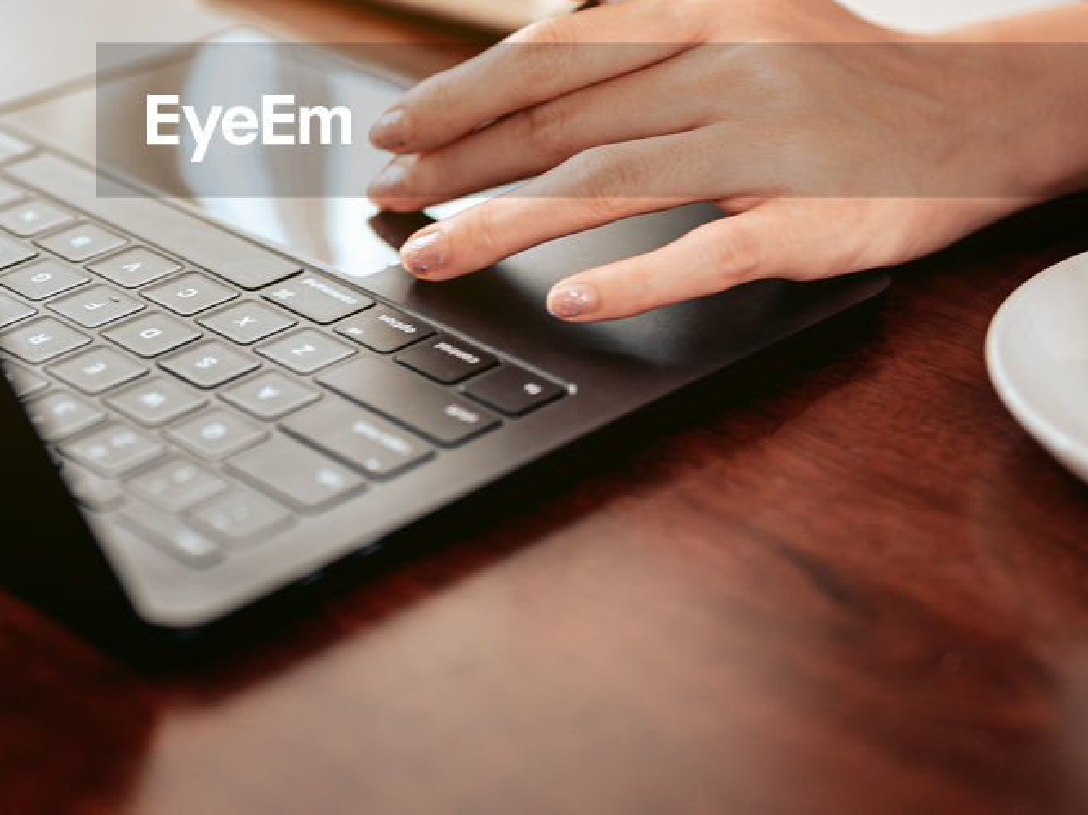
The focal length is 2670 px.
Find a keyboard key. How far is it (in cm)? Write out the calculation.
Position in the image: (162, 226)
Endpoints: (12, 164), (291, 276)
Size in pixels = sqrt((291 - 12)^2 + (276 - 164)^2) = 301 px
True size ≈ 7.8 cm
Distance from the camera = focal length * true size / size in pixels = 2670 * 7.8 / 301 = 69.2 cm
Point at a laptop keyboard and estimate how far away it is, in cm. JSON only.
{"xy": [183, 348], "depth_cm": 63.2}
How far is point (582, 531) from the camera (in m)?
0.589
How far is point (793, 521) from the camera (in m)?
0.595
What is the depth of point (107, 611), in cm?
54.0
